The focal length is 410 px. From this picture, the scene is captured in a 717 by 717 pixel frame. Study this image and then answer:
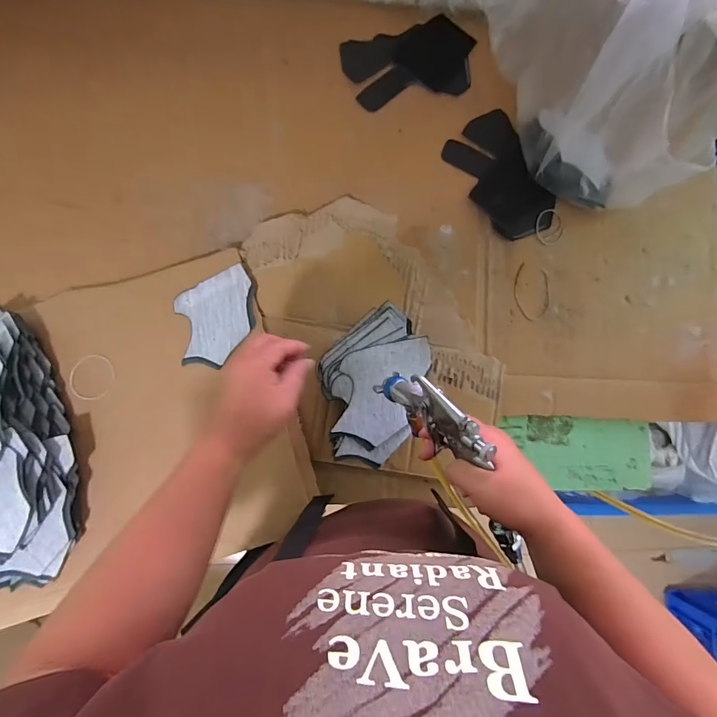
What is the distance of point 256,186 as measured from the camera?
0.596m

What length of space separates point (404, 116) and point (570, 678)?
0.663 metres

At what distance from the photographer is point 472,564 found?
267 millimetres

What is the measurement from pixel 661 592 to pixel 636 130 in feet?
4.955

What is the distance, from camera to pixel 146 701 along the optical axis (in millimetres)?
197

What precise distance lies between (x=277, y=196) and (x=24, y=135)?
351 mm

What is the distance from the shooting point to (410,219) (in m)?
0.597

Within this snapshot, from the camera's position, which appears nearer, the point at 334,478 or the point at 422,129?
the point at 334,478

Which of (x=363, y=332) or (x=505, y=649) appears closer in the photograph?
(x=505, y=649)

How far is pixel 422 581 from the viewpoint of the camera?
25.0 centimetres

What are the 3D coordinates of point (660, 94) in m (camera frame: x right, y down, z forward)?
(0.362, -0.317, 0.496)

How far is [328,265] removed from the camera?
0.570 meters

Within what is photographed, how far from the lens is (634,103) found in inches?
20.13

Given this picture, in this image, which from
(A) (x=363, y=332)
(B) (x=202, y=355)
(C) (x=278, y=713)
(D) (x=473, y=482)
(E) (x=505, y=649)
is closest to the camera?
(C) (x=278, y=713)

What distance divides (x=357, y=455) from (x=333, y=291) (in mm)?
229

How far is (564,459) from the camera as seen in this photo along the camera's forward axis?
59.4cm

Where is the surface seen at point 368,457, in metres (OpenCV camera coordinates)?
(0.011, 0.111, 0.463)

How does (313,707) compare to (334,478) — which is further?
(334,478)

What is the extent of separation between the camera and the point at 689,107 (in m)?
0.577

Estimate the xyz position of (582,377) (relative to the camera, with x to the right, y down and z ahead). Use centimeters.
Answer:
(32.5, 2.7, 60.0)

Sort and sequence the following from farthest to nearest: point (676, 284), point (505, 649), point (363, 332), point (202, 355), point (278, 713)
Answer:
point (676, 284), point (202, 355), point (363, 332), point (505, 649), point (278, 713)

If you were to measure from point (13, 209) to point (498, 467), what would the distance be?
0.694 meters

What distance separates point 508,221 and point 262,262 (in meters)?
0.355
